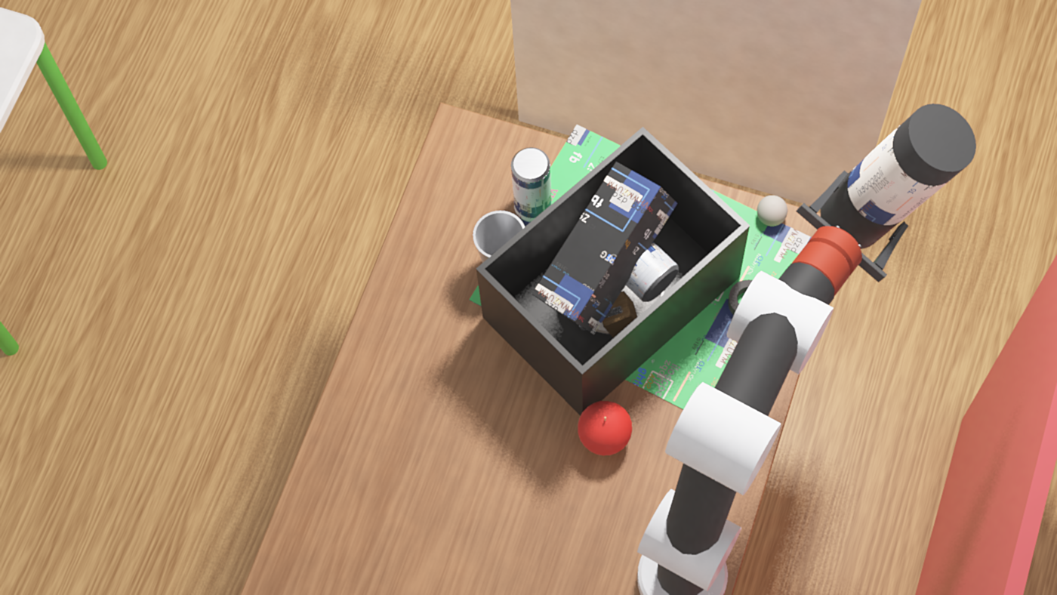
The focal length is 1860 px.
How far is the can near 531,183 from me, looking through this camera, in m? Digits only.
2.50
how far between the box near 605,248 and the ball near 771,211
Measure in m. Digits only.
0.32
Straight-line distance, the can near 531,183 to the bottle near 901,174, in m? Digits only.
0.54
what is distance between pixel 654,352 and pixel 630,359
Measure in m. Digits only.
0.07
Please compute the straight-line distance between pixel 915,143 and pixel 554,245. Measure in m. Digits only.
0.58
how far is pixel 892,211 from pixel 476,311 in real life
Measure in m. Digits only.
0.62
